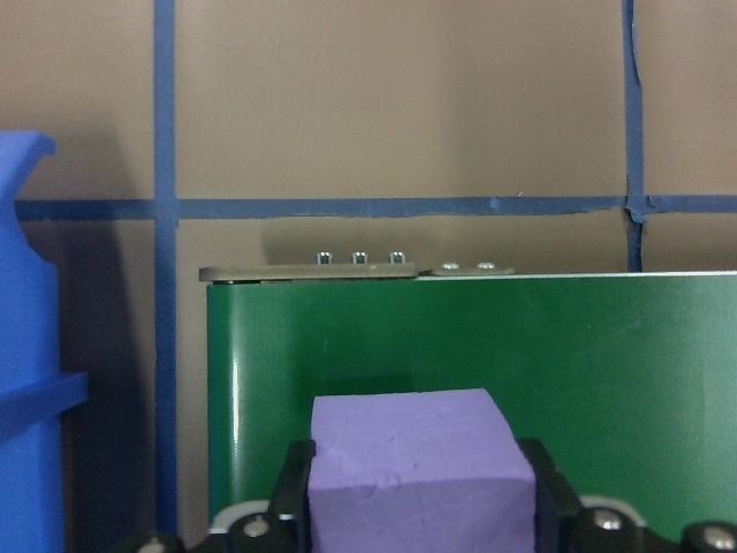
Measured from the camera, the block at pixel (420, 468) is 0.137 metres away.
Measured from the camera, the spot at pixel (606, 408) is 0.207 metres away.
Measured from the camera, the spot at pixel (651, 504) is 0.208 metres away.
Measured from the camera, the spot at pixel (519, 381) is 0.204 metres away.
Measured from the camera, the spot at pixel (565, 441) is 0.205 metres away.
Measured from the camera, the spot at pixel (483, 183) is 0.273 metres away.
